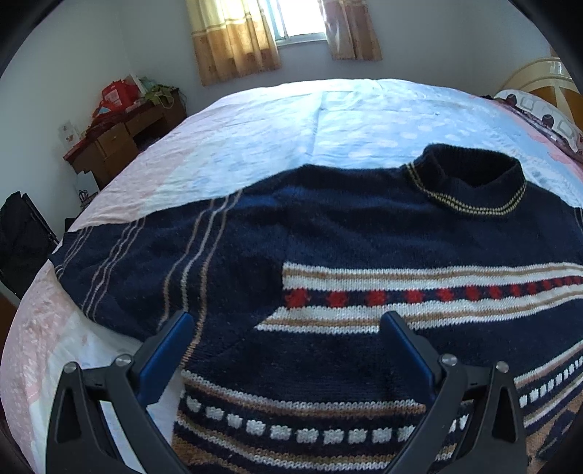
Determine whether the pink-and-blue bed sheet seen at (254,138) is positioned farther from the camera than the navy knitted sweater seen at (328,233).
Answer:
Yep.
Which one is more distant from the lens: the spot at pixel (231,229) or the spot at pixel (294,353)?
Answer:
The spot at pixel (231,229).
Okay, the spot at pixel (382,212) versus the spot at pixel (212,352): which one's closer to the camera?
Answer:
The spot at pixel (212,352).
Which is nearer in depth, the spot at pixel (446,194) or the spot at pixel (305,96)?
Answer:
The spot at pixel (446,194).
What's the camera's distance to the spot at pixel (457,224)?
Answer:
Around 14.6 cm.
